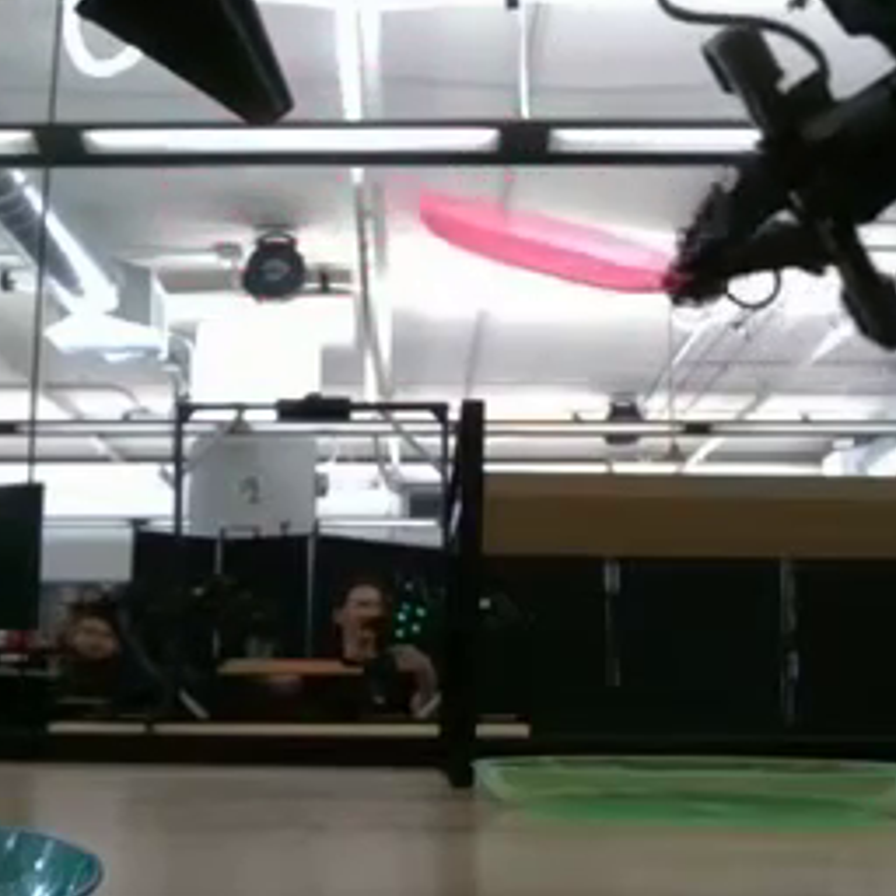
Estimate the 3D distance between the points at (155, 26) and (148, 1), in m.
0.009
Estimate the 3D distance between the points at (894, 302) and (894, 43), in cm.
13.8
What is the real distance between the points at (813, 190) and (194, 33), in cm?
32.4
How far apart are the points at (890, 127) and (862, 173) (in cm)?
2.3
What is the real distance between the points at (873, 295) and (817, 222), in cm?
4.8
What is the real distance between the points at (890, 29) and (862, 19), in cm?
2.2
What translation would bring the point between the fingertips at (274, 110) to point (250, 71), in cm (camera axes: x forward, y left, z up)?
-2.5, 0.7, 0.4
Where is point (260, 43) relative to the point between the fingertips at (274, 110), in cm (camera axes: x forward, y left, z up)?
0.3, 0.6, 2.8
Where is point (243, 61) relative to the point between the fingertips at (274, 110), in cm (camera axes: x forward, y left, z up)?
-2.8, 0.9, 0.7
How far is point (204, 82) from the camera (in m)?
0.43
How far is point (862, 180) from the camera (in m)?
0.56
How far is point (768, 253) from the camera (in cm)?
58.0
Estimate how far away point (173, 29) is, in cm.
42.2
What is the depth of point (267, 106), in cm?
44.0
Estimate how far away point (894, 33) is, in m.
0.58
